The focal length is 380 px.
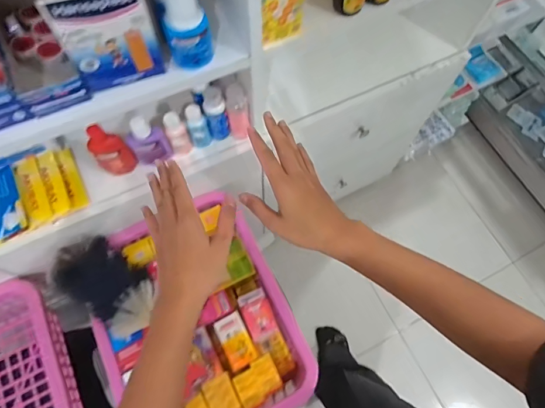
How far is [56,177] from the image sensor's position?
26.21 inches

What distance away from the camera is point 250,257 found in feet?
2.49

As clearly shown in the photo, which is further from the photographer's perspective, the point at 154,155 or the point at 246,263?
the point at 246,263

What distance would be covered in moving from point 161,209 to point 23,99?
0.20 metres

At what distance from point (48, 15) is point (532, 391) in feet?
1.81

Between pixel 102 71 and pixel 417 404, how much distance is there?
1.23 metres

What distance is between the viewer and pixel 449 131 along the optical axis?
54.18 inches

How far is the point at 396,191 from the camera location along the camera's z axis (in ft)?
4.48

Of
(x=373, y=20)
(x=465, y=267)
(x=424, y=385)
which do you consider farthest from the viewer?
(x=465, y=267)

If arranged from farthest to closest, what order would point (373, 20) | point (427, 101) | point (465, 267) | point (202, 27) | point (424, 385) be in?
point (465, 267) → point (424, 385) → point (427, 101) → point (373, 20) → point (202, 27)

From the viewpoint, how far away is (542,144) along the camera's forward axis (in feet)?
4.29

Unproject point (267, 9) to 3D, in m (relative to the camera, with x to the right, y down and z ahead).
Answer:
(-0.005, -0.245, 0.465)

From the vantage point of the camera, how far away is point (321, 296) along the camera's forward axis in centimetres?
126.7

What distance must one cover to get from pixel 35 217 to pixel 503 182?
4.871 ft

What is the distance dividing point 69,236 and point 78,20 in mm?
422

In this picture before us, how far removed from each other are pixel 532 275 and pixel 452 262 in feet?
0.86

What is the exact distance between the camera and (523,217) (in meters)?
1.39

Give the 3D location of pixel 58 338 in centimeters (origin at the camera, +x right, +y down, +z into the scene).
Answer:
(-41.3, 25.8, 78.8)

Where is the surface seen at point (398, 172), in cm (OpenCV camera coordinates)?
(45.6, -11.4, 135.0)

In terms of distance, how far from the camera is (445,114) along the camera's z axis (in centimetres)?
136.3

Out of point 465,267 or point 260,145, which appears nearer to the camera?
point 260,145

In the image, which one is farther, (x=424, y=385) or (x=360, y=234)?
(x=424, y=385)

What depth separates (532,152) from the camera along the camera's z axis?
130.5cm
